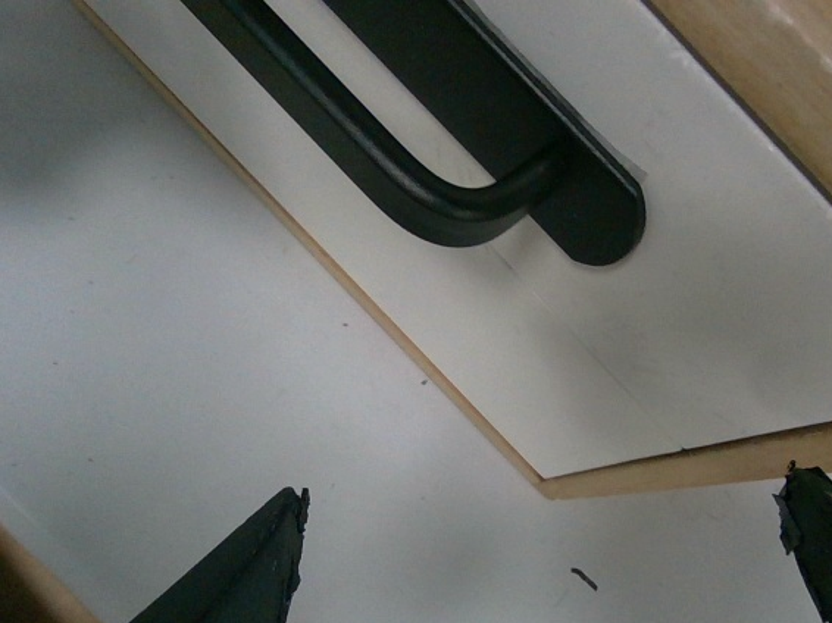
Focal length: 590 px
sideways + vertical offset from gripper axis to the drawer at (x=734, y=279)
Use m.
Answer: 0.040 meters to the right / 0.029 meters up
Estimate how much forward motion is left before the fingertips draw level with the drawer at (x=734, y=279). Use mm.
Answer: 24 millimeters
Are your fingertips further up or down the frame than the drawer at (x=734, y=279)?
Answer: down
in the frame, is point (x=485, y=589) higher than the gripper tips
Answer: no
